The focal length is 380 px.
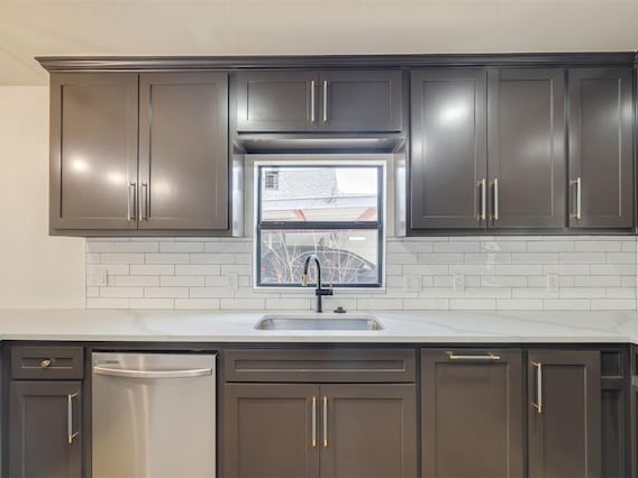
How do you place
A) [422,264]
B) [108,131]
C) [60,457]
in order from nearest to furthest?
[60,457], [108,131], [422,264]

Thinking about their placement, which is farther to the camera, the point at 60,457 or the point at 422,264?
the point at 422,264

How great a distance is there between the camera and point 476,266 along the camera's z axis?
251 cm

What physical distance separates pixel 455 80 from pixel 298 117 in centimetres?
91

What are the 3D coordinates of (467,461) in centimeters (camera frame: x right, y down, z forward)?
(70, 105, 182)

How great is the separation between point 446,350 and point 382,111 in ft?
4.28

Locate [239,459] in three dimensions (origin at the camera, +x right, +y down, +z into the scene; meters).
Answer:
(-0.38, 1.06, 1.79)

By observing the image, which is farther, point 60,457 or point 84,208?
point 84,208

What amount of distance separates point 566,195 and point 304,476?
202cm

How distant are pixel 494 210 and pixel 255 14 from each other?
1.60 meters

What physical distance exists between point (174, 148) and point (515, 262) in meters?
2.23

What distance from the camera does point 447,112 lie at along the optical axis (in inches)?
84.5

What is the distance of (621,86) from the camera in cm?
218

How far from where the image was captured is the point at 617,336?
1843mm

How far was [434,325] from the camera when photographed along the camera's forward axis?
202cm

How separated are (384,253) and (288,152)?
3.05 ft

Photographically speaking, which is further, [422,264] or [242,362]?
[422,264]

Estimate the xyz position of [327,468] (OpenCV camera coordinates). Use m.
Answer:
(0.04, 1.09, 1.80)

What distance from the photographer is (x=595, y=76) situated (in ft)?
7.15

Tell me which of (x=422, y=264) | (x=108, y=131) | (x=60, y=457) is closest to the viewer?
(x=60, y=457)

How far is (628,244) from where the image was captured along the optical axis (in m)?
2.51

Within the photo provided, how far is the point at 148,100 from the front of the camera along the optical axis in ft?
6.92

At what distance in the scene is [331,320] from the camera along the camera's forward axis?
2.38 meters
